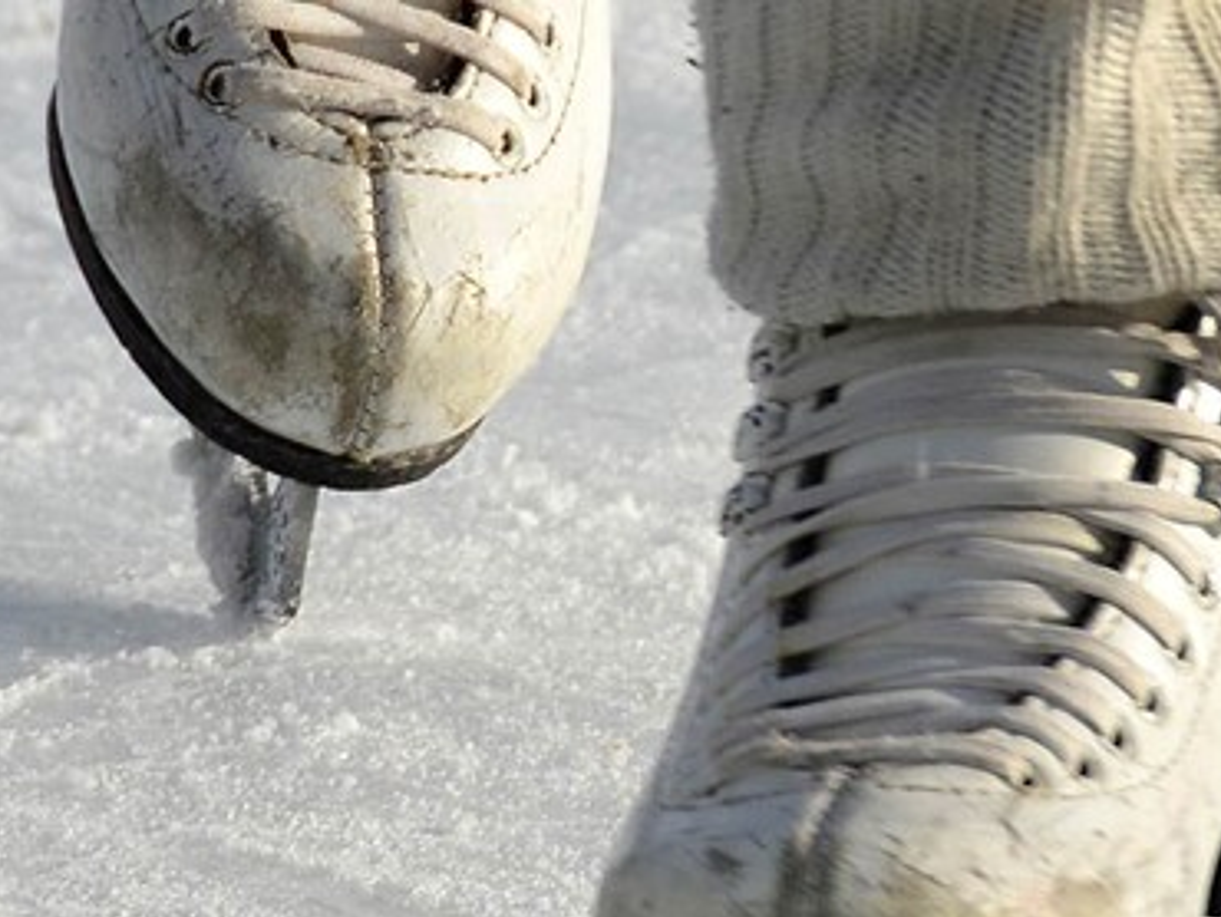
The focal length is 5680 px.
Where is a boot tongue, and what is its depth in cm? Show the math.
Location: (988, 456)
Edges: (829, 658), (1159, 305)
Span in the image = √((1159 - 829)² + (658 - 305)²) = 483 px
Real span ≈ 7.4 cm
Distance from the camera = focal length × real span / span in the image = 5680 × 7.4 / 483 = 87.0 cm
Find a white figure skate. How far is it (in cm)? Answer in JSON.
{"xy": [981, 710], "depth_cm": 84.5}
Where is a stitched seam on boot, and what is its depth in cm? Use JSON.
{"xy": [806, 915], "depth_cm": 81.7}
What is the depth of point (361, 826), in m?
1.072
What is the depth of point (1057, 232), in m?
0.870
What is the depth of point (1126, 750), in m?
0.853
